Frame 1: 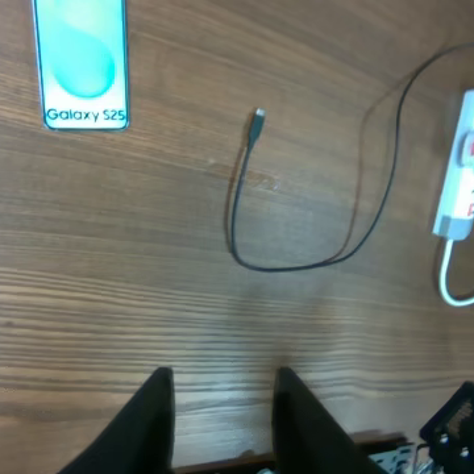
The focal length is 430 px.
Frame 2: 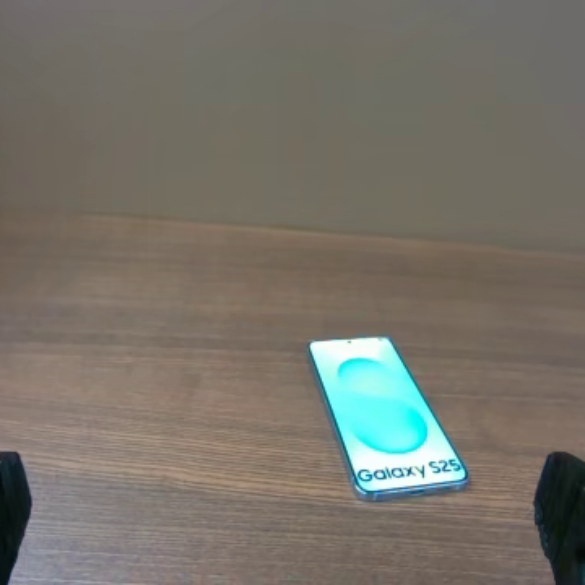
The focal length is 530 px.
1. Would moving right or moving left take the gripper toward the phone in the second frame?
right
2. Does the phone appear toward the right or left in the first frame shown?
left
